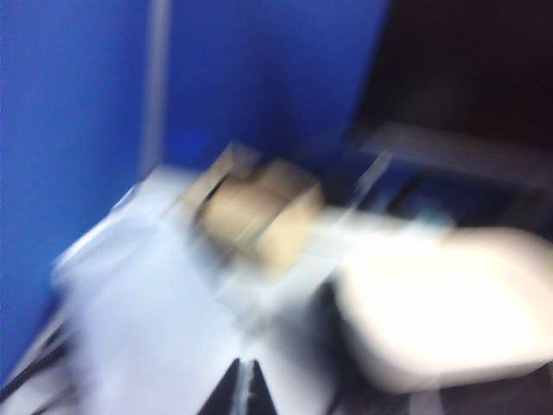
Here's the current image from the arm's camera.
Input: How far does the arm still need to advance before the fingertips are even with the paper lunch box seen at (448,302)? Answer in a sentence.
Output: Looking down the gripper's axis, the fingertips are behind the paper lunch box seen at (448,302) by 16.8 cm.
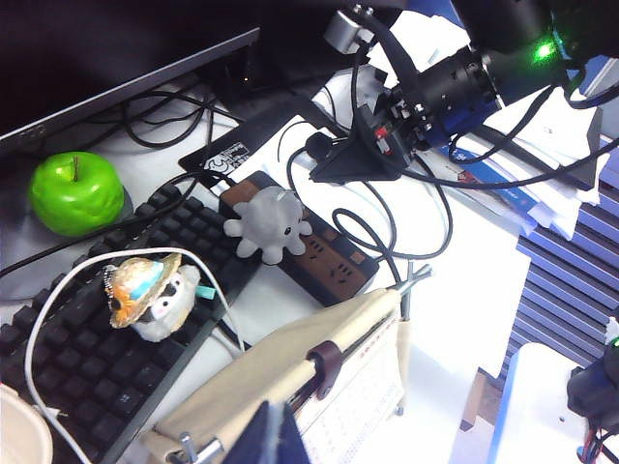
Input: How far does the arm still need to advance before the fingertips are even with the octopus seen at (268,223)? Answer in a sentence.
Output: Looking down the gripper's axis, the fingertips are behind the octopus seen at (268,223) by 32.0 cm.
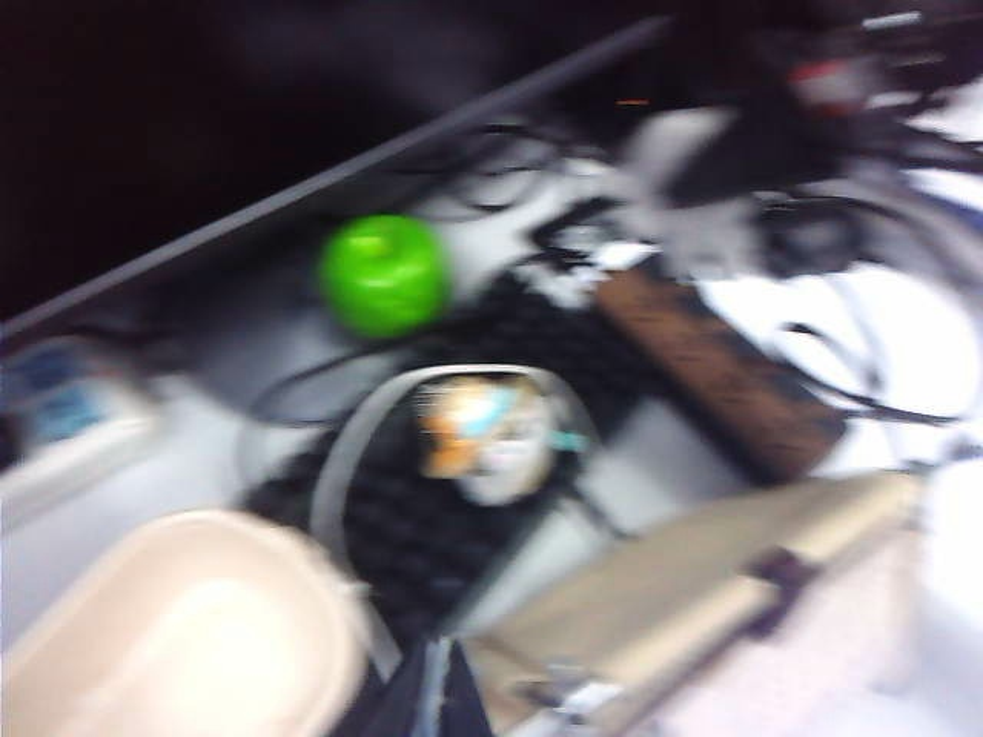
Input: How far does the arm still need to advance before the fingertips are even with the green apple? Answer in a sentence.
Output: Looking down the gripper's axis, the fingertips are behind the green apple by 34.2 cm.
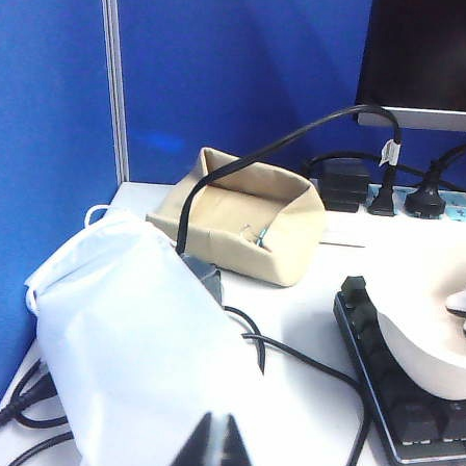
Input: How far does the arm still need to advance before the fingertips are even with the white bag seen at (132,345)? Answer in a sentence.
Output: Looking down the gripper's axis, the fingertips are behind the white bag seen at (132,345) by 12.4 cm.
